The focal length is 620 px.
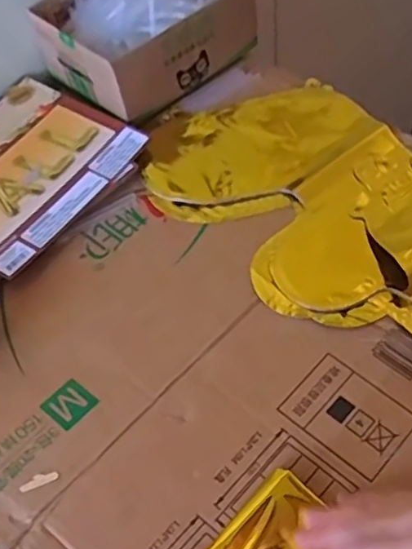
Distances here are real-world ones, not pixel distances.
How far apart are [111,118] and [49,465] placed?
1.136 ft

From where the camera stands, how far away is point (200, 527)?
412 mm

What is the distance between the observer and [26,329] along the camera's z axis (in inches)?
20.68

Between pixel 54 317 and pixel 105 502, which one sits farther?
pixel 54 317

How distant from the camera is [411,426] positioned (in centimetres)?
44.4

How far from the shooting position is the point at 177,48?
2.142 ft

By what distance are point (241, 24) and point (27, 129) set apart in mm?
238

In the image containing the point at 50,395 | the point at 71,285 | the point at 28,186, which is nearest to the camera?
the point at 50,395

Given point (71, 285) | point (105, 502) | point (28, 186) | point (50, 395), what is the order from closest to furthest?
point (105, 502) < point (50, 395) < point (71, 285) < point (28, 186)

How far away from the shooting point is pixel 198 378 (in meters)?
0.48

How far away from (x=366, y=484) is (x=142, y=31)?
47.2cm

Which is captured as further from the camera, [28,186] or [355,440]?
[28,186]

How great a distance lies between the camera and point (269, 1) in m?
0.92

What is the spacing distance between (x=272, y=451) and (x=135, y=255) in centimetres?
21.9

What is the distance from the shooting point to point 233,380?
47.8 centimetres

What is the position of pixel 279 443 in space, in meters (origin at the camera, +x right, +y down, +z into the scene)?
(0.054, 0.126, 0.445)

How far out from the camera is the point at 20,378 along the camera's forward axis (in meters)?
0.50

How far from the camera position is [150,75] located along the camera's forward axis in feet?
2.11

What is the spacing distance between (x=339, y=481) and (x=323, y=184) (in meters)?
0.29

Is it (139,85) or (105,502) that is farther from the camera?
(139,85)

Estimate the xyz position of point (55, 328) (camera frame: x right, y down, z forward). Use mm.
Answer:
(-121, 47, 524)

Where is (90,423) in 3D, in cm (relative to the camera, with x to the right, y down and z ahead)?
(-8.7, 11.4, 46.9)

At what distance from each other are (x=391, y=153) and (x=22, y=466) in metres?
0.42
